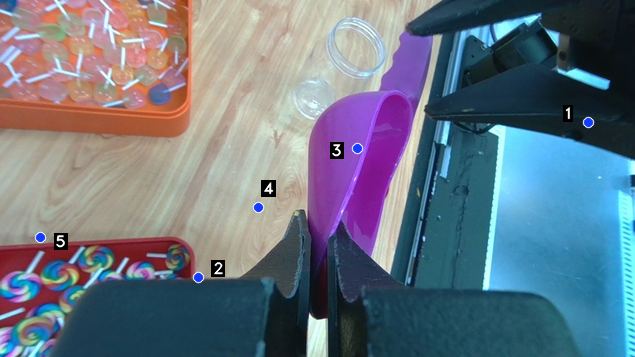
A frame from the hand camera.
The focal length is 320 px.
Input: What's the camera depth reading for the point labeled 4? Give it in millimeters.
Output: 376 millimeters
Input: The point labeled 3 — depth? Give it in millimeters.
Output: 122 millimeters
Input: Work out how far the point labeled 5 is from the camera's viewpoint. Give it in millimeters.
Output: 291 millimeters
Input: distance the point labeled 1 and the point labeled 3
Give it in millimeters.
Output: 128 millimeters
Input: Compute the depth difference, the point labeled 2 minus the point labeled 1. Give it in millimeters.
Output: 174 millimeters
